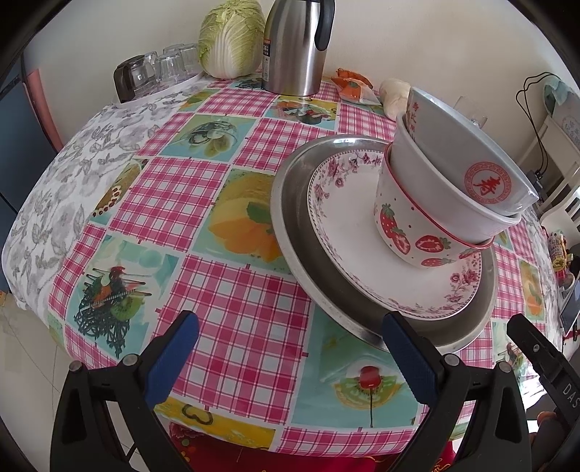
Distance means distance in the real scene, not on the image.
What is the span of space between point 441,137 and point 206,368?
213 mm

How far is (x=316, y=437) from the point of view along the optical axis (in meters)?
0.127

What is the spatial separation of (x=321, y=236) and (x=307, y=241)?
11 millimetres

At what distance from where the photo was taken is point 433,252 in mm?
128

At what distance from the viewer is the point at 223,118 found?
0.991 ft

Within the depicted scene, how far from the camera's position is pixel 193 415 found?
4.98 inches

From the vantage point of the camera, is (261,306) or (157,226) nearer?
(261,306)

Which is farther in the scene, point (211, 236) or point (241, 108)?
point (241, 108)

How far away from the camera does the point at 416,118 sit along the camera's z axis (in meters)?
0.092

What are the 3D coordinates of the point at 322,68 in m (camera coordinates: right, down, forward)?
(0.067, -0.364, 0.336)

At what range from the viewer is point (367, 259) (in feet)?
0.543

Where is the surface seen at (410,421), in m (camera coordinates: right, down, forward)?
(0.108, 0.153, 0.131)

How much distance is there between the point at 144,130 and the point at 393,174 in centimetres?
38.8

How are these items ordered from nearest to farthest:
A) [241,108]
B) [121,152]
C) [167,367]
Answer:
[167,367]
[121,152]
[241,108]

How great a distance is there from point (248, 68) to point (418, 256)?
0.503m

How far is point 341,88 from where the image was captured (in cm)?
36.1

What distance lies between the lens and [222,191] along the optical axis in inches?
9.06
